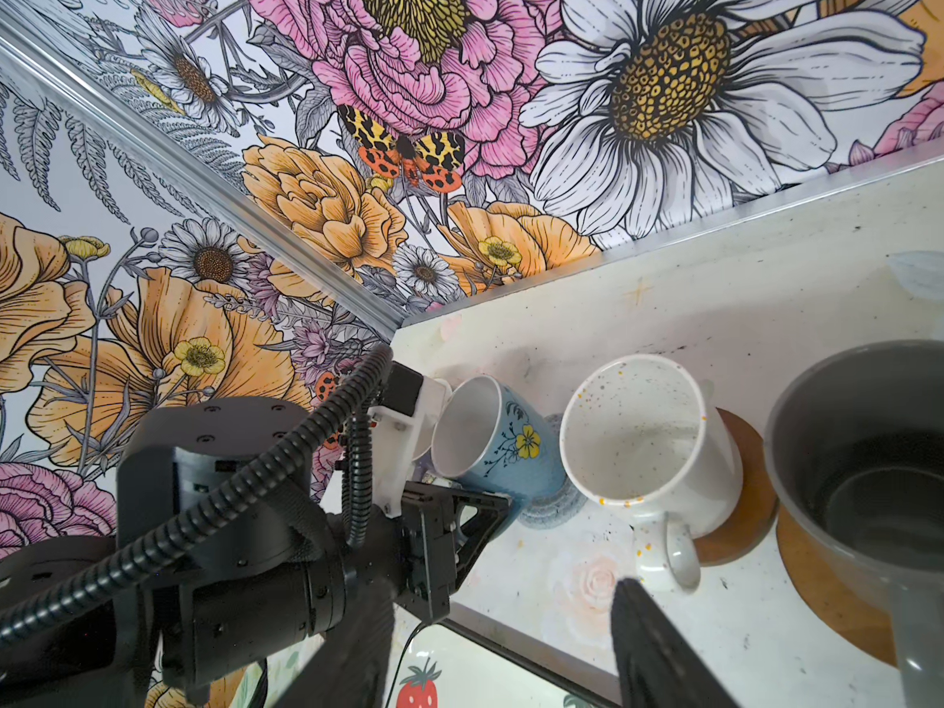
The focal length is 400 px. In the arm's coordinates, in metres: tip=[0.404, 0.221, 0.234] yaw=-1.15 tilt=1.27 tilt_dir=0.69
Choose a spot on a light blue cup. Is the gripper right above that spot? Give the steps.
Light blue cup: pixel (498, 453)
Spot straight below the gripper: (750, 675)
Gap right in the image ≈ -0.095 m
Gap up in the image ≈ 0.123 m
Image right, in the arm's axes = (cos(yaw), sin(yaw)) = (cos(-1.15), sin(-1.15)) = (0.408, -0.913)
Image up, in the arm's axes = (-sin(yaw), cos(yaw)) = (0.913, 0.408)
Move = gap right · image right + gap up · image up = -0.095 · (0.408, -0.913) + 0.123 · (0.913, 0.408) = (0.074, 0.137) m
Target = tip + move = (0.404, 0.221) + (0.074, 0.137) = (0.478, 0.358) m
Length of the move = √(0.074² + 0.137²) = 0.156 m
Lined up (within 0.02 m)? 0.156 ≥ 0.02, so no
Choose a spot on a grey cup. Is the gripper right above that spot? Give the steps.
Grey cup: pixel (927, 466)
Spot straight below the gripper: (750, 675)
Gap right in the image ≈ 0.119 m
Gap up in the image ≈ 0.072 m
Image right, in the arm's axes = (cos(yaw), sin(yaw)) = (cos(-1.15), sin(-1.15)) = (0.408, -0.913)
Image up, in the arm's axes = (-sin(yaw), cos(yaw)) = (0.913, 0.408)
Move = gap right · image right + gap up · image up = 0.119 · (0.408, -0.913) + 0.072 · (0.913, 0.408) = (0.114, -0.079) m
Target = tip + move = (0.404, 0.221) + (0.114, -0.079) = (0.518, 0.142) m
Length of the move = √(0.114² + (-0.079)²) = 0.139 m
Lined up (within 0.02 m)? 0.139 ≥ 0.02, so no
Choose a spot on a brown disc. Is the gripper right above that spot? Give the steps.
Brown disc: pixel (743, 496)
Spot straight below the gripper: (750, 675)
Gap right in the image ≈ 0.033 m
Gap up in the image ≈ 0.087 m
Image right, in the arm's axes = (cos(yaw), sin(yaw)) = (cos(-1.15), sin(-1.15)) = (0.408, -0.913)
Image up, in the arm's axes = (-sin(yaw), cos(yaw)) = (0.913, 0.408)
Move = gap right · image right + gap up · image up = 0.033 · (0.408, -0.913) + 0.087 · (0.913, 0.408) = (0.093, 0.005) m
Target = tip + move = (0.404, 0.221) + (0.093, 0.005) = (0.497, 0.226) m
Length of the move = √(0.093² + 0.005²) = 0.093 m
Lined up (within 0.02 m)? 0.093 ≥ 0.02, so no
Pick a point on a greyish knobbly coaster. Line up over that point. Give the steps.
Greyish knobbly coaster: pixel (550, 512)
Spot straight below the gripper: (750, 675)
Gap right in the image ≈ -0.122 m
Gap up in the image ≈ 0.120 m
Image right, in the arm's axes = (cos(yaw), sin(yaw)) = (cos(-1.15), sin(-1.15)) = (0.408, -0.913)
Image up, in the arm's axes = (-sin(yaw), cos(yaw)) = (0.913, 0.408)
Move = gap right · image right + gap up · image up = -0.122 · (0.408, -0.913) + 0.120 · (0.913, 0.408) = (0.060, 0.160) m
Target = tip + move = (0.404, 0.221) + (0.060, 0.160) = (0.464, 0.381) m
Length of the move = √(0.060² + 0.160²) = 0.171 m
Already lined up (within 0.02 m)? 0.171 ≥ 0.02, so no
